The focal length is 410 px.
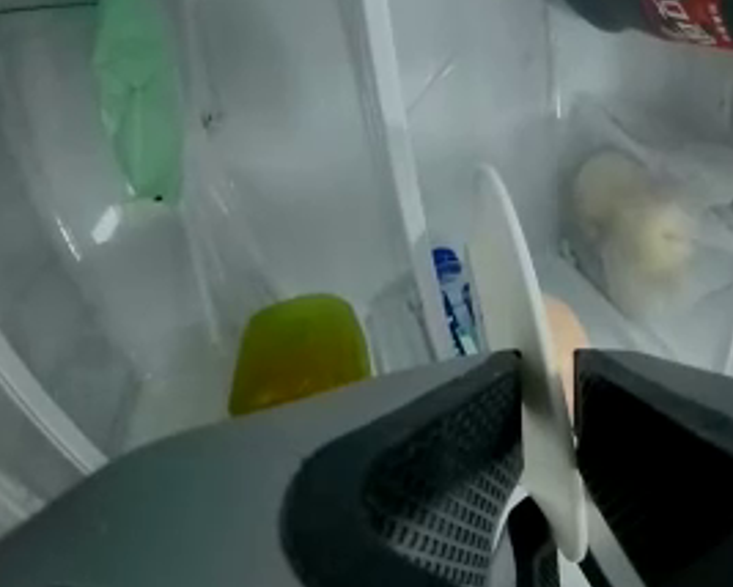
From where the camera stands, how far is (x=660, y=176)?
31.3cm

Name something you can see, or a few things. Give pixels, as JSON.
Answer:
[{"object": "white plate", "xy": [512, 264]}]

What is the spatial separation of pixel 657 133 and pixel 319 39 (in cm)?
37.4

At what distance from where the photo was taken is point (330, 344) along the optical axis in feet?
1.213

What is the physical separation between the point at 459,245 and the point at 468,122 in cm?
14.5

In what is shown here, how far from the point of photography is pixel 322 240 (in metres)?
0.445

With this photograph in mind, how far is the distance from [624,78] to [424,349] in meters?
0.373

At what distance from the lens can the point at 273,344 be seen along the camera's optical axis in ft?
1.227

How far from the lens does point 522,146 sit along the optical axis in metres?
0.406

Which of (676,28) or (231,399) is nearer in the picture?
(676,28)

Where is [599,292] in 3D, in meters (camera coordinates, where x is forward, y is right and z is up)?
(0.421, 0.251, -0.011)

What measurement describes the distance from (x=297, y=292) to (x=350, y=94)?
21.0 centimetres

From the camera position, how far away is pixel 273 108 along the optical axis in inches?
14.41

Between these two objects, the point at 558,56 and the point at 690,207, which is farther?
the point at 558,56

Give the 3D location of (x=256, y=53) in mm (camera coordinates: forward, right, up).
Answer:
(337, -108, 193)

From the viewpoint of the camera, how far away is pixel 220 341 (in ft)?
1.343

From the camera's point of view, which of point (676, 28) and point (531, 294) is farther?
point (676, 28)

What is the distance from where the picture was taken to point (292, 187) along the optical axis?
41.1 cm
